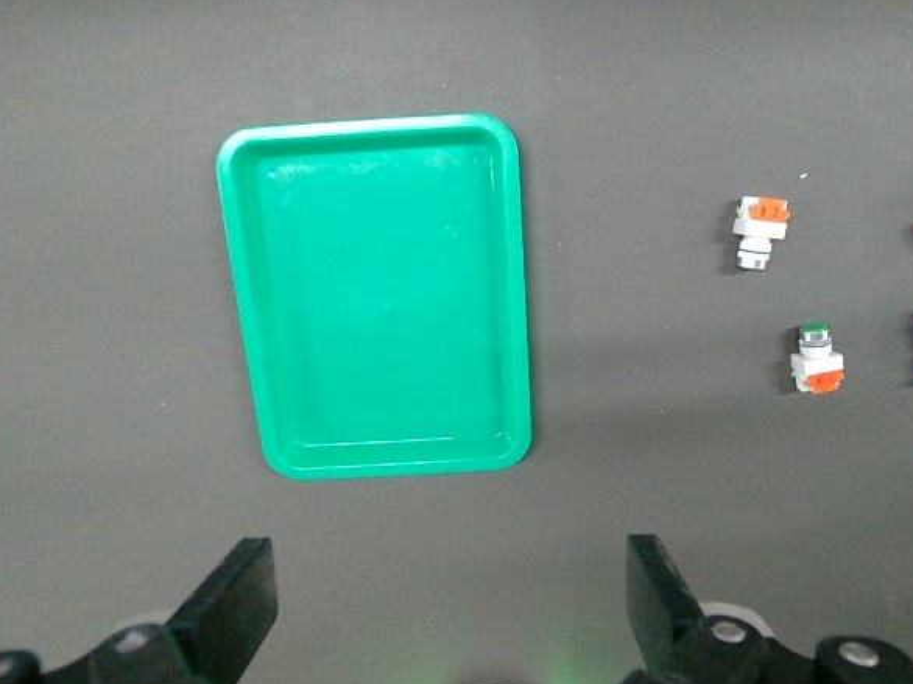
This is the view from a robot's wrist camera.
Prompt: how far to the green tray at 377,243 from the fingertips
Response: 44.1 cm.

